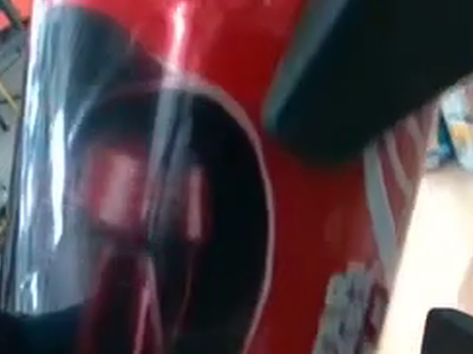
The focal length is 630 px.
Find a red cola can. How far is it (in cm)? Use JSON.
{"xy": [199, 257], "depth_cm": 8.1}
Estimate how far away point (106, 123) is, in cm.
8.2
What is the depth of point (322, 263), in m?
0.083
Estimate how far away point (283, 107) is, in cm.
7.3
